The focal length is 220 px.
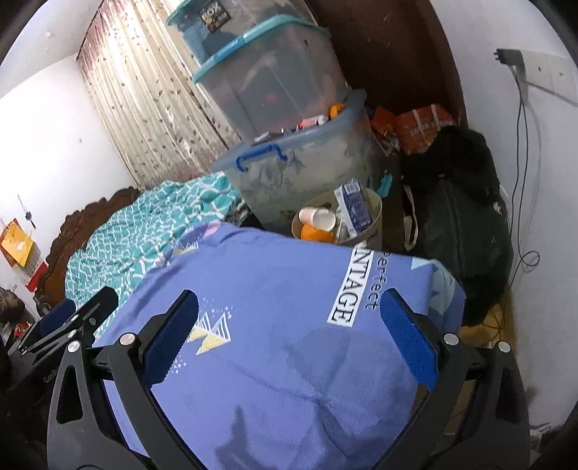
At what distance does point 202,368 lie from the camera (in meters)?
0.288

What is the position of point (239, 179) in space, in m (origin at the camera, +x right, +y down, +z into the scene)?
(-0.156, -0.166, 0.683)

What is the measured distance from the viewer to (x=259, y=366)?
260mm

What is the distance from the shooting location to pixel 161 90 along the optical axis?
47.75 inches

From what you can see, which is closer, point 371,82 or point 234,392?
point 234,392

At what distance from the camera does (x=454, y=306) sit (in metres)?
0.310

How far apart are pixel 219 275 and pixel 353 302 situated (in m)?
0.311

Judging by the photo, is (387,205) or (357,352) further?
(387,205)

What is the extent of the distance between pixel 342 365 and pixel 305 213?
363 mm

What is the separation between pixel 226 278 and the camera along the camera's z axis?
1.490ft

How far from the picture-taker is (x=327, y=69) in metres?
0.546

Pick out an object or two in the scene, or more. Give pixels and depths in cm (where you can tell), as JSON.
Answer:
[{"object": "beige trash bin", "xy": [375, 213]}, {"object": "black bag", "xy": [459, 220], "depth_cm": 54.4}, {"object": "white paper cup", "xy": [320, 217], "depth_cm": 48.0}, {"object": "blue-white carton", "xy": [356, 209], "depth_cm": 42.7}]

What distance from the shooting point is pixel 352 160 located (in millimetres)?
540

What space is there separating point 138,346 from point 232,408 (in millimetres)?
246

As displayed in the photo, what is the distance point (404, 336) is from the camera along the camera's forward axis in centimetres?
8.1

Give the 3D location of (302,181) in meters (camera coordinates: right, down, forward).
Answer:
(0.038, -0.137, 0.591)

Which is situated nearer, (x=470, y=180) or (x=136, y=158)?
(x=470, y=180)

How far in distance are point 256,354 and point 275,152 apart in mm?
441
